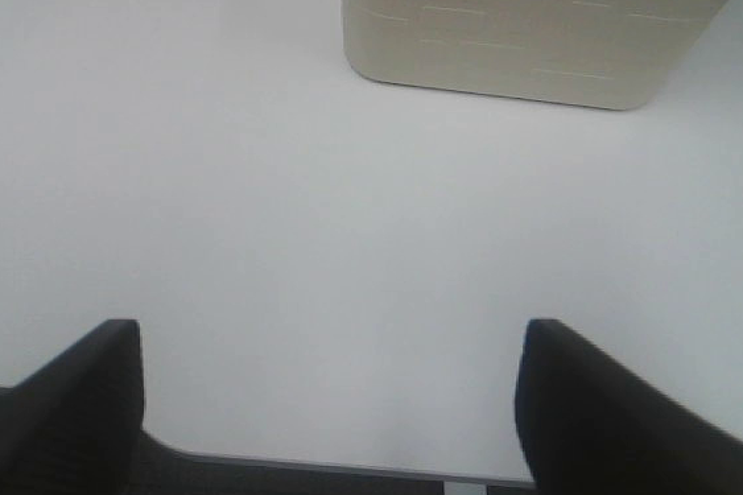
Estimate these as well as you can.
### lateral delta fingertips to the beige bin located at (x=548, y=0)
Right: 12.5 cm.

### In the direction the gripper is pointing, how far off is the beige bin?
27.3 cm.

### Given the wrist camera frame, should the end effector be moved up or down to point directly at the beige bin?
Up.

